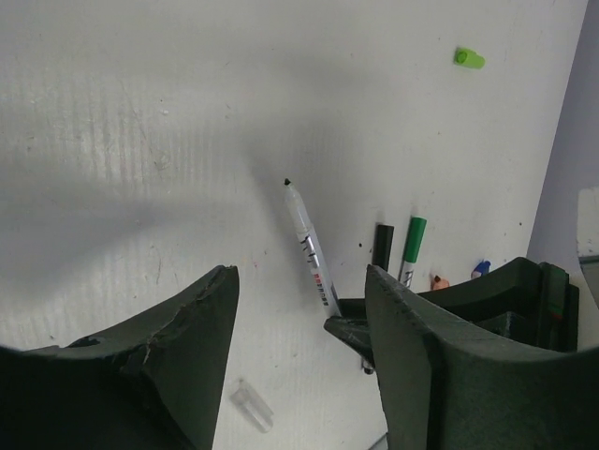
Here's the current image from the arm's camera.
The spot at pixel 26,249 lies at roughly 13.5 cm from the camera.
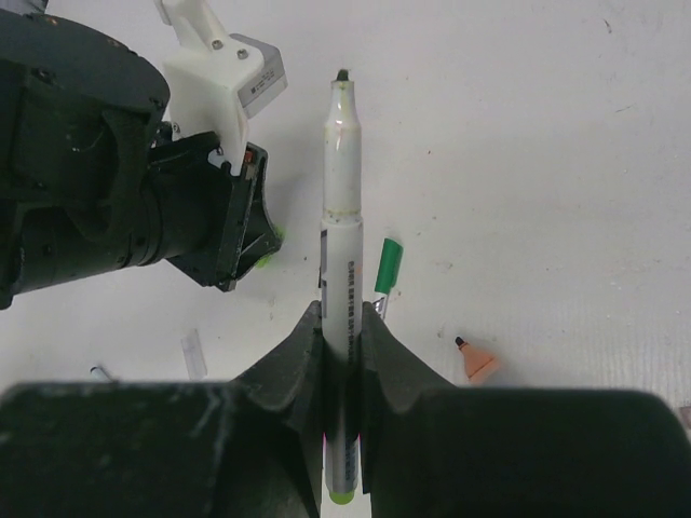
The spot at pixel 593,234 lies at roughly 27.0 cm from the camera.
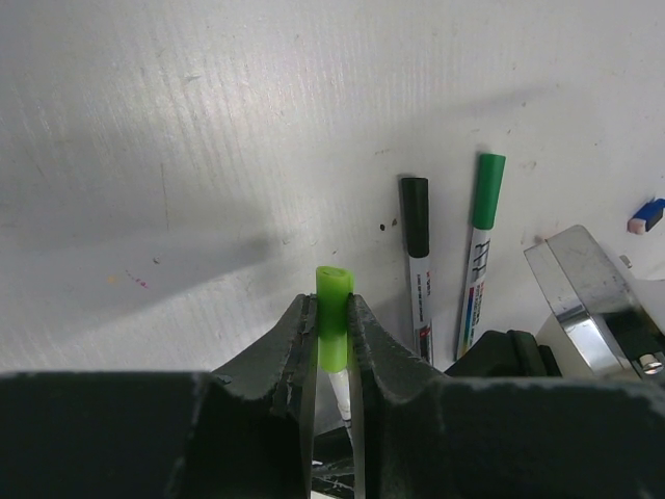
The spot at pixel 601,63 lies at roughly 24.3 cm from the camera.
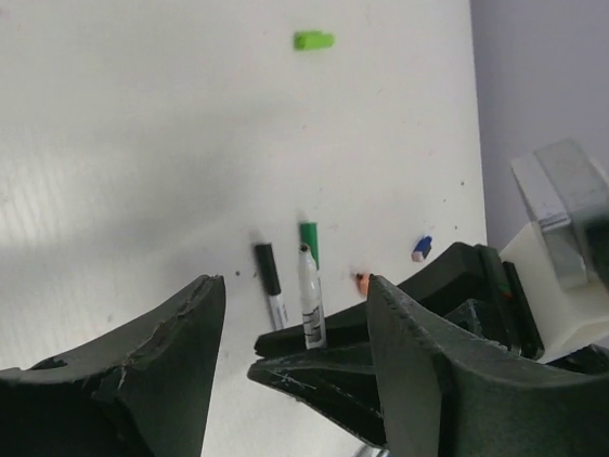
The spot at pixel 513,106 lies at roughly 66.3 cm from the camera.
